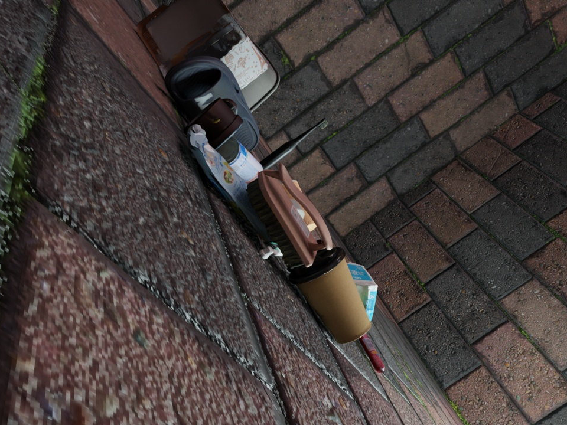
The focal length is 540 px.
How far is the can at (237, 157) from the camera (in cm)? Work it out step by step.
Edges: (223, 143), (256, 178)
True size across the line of sight ≈ 8.6 cm
Size in the image = √((256 − 223)² + (178 − 143)²) = 48 px
Distance = focal length × true size / size in the image = 540 × 8.6 / 48 = 96.8 cm
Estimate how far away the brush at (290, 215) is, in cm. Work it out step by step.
Edges: (258, 173), (315, 257)
True size across the line of sight ≈ 14.2 cm
Size in the image = √((315 − 258)² + (257 − 173)²) = 102 px
Distance = focal length × true size / size in the image = 540 × 14.2 / 102 = 75.2 cm
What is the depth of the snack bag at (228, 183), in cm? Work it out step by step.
Edges: (187, 132), (267, 231)
True size across the line of sight ≈ 18.1 cm
Size in the image = √((267 − 187)² + (231 − 132)²) = 127 px
Distance = focal length × true size / size in the image = 540 × 18.1 / 127 = 77.0 cm
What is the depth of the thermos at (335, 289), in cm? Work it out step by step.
Edges: (317, 253), (350, 342)
True size across the line of sight ≈ 14.2 cm
Size in the image = √((350 − 317)² + (342 − 253)²) = 95 px
Distance = focal length × true size / size in the image = 540 × 14.2 / 95 = 80.7 cm
